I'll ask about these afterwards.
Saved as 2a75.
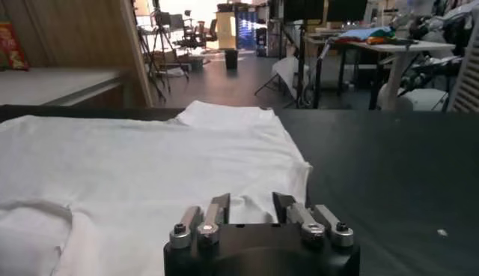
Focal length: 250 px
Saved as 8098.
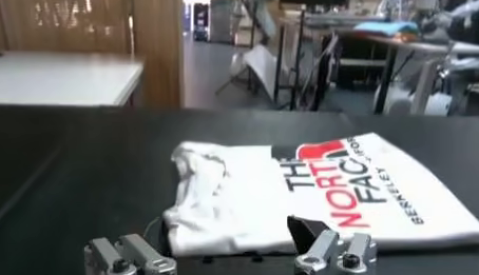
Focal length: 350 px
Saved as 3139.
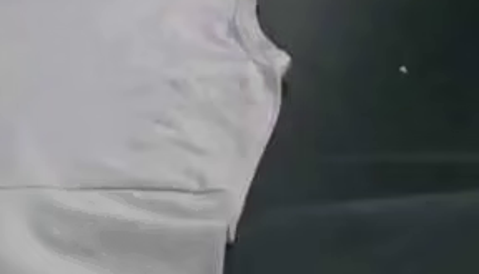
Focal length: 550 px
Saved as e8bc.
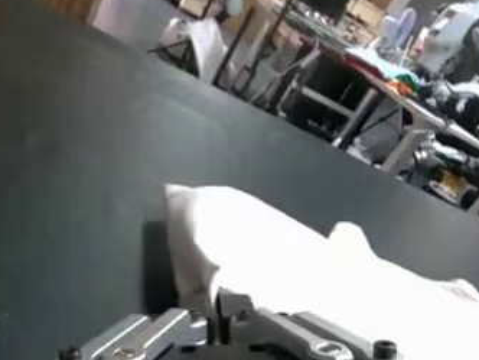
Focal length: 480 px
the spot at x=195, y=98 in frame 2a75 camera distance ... 11.1 feet
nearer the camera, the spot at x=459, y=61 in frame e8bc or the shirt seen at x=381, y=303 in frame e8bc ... the shirt seen at x=381, y=303 in frame e8bc
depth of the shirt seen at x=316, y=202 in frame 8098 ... 1.3 feet
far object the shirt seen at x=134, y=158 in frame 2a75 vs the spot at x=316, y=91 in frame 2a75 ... the spot at x=316, y=91 in frame 2a75
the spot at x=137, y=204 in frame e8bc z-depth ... 1.0 feet
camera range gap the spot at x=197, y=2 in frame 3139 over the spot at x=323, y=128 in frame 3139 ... 0.4 feet
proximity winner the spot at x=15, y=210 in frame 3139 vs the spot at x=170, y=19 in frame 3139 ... the spot at x=15, y=210 in frame 3139
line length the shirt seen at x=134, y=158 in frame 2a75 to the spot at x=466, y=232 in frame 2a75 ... 1.3 feet
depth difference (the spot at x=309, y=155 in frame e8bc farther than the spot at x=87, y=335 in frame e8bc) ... 1.3 feet
